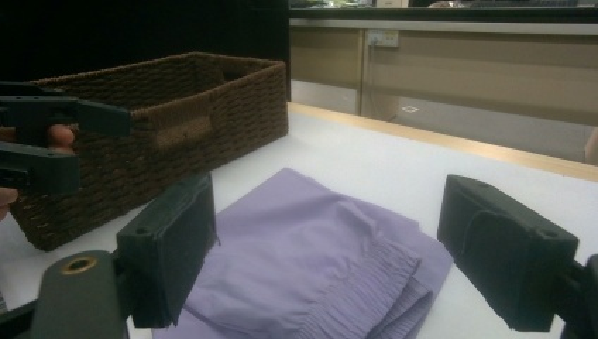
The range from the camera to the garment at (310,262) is 0.253 meters.
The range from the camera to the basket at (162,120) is 0.361 meters.
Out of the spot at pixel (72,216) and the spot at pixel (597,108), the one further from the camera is the spot at pixel (597,108).
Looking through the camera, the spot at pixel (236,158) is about 0.471 meters away.
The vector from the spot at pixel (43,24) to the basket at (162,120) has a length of 0.828 meters.
